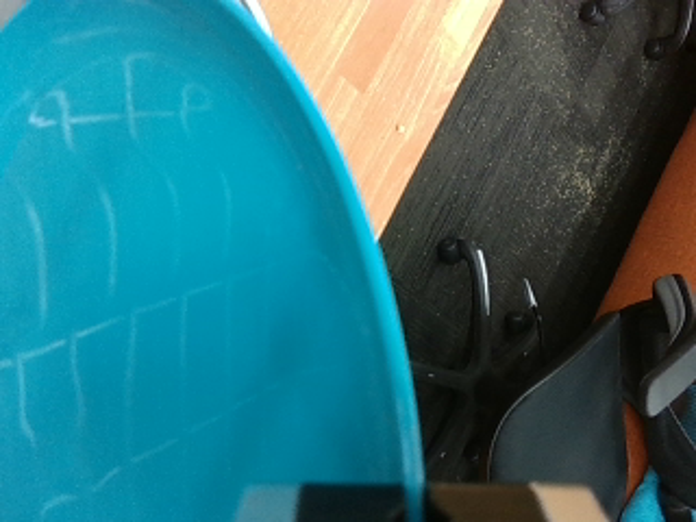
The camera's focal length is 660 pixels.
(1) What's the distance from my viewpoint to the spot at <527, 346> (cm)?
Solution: I'd estimate 160.9 centimetres.
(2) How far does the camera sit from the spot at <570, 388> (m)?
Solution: I'd estimate 1.171 metres.
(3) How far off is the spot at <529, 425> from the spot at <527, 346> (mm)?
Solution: I get 507 millimetres.
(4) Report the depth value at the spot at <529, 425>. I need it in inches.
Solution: The depth is 44.1 inches.
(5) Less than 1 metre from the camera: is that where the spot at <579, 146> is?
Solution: No.
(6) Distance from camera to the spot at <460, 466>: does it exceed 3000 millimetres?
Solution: No.
